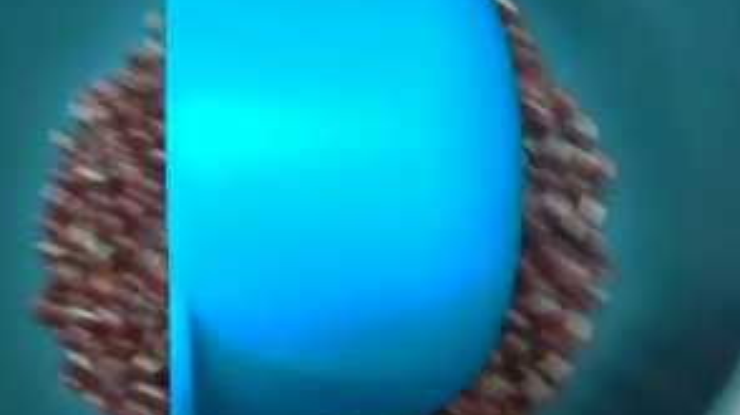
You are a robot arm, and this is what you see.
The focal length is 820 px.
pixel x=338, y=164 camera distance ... 4 inches
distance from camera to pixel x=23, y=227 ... 7 inches
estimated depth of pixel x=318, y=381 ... 4 inches
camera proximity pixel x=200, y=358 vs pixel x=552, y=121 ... pixel x=200, y=358
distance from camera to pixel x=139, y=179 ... 8 inches
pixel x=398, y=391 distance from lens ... 5 inches
